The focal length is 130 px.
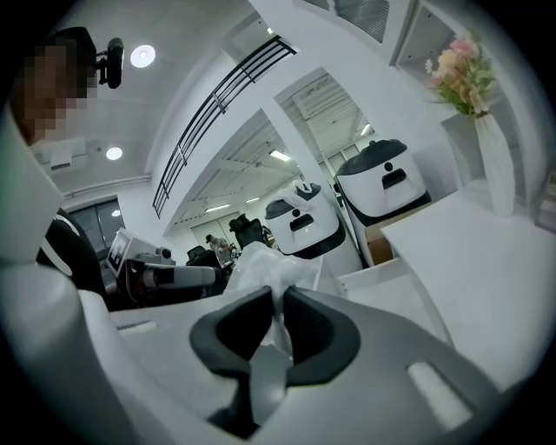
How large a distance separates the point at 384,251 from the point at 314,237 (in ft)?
1.543

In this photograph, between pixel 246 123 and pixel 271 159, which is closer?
pixel 246 123

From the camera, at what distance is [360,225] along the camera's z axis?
2.779 ft

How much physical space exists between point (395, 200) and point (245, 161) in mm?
3407

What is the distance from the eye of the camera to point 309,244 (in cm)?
91.6

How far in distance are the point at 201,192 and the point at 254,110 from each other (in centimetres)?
291.6

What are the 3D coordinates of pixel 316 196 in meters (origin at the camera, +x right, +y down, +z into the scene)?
(0.265, -0.180, 0.887)

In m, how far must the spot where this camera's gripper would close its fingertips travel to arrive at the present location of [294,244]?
0.854

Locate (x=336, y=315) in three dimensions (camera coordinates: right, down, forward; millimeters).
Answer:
(34, 54, 63)

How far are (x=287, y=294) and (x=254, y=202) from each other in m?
4.808

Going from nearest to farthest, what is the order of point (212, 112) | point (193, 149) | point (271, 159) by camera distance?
point (212, 112)
point (193, 149)
point (271, 159)

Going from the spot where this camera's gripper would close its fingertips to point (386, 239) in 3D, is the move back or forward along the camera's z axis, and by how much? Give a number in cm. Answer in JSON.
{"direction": "forward", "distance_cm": 37.7}

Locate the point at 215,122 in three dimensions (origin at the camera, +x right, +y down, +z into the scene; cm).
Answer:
(-124.7, -195.1, 205.0)

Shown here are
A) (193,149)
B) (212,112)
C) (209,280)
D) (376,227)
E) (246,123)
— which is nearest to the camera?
(209,280)

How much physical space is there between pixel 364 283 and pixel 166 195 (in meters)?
4.877

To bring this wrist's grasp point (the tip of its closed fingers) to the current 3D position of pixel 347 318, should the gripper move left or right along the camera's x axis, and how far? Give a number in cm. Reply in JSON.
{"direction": "right", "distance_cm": 4.5}

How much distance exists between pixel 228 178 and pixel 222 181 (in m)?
0.198

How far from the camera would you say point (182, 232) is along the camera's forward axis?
469.8cm

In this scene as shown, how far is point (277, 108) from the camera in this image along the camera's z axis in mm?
1426

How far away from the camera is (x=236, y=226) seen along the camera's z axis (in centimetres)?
167.3

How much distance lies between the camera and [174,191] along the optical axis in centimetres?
288.6

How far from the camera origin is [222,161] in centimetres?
263.2

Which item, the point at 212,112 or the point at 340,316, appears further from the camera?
the point at 212,112

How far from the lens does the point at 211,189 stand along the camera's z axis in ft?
12.152

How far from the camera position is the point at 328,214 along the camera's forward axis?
901mm

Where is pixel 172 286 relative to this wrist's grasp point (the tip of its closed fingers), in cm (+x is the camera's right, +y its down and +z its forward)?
(-12.2, 2.4, 1.7)

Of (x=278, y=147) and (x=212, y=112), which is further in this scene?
(x=278, y=147)
